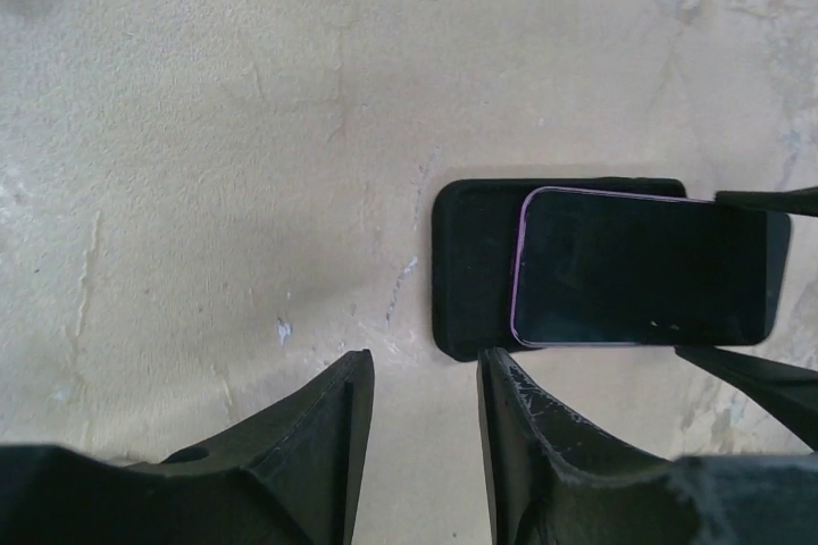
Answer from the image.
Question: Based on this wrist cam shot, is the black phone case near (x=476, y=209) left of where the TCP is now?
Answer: no

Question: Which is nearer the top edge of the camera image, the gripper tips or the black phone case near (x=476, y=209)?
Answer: the black phone case near (x=476, y=209)

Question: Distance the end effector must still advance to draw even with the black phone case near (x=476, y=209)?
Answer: roughly 0.070 meters

